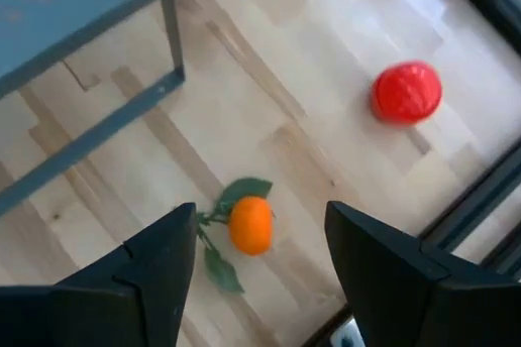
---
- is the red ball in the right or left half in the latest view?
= right
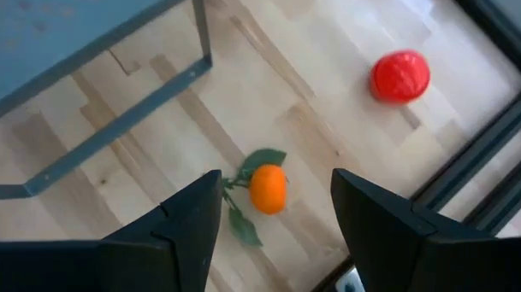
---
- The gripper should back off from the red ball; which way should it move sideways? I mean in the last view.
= left
